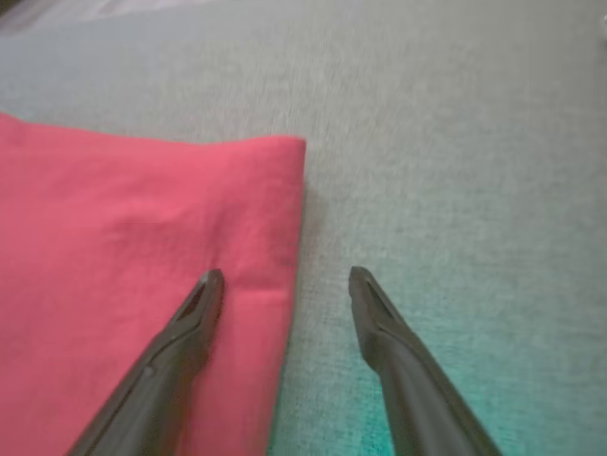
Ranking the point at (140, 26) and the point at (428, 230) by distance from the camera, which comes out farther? the point at (140, 26)
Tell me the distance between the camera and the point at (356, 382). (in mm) 97 mm
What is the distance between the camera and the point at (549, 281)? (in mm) 108 mm
